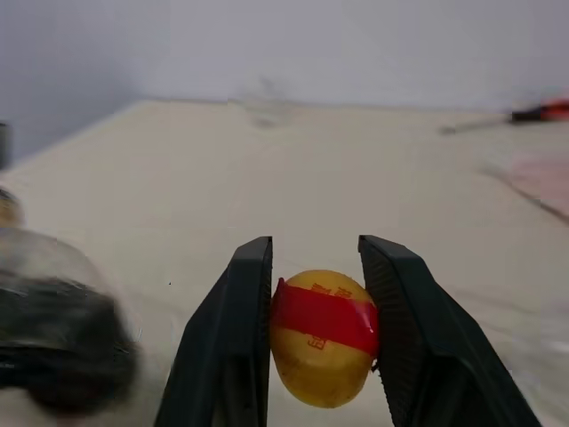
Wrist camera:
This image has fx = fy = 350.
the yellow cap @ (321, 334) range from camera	8 cm
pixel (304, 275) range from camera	9 cm
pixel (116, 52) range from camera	86 cm
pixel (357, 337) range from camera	7 cm
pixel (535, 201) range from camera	36 cm
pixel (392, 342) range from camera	7 cm
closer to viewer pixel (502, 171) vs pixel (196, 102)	pixel (502, 171)
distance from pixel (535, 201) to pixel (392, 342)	38 cm
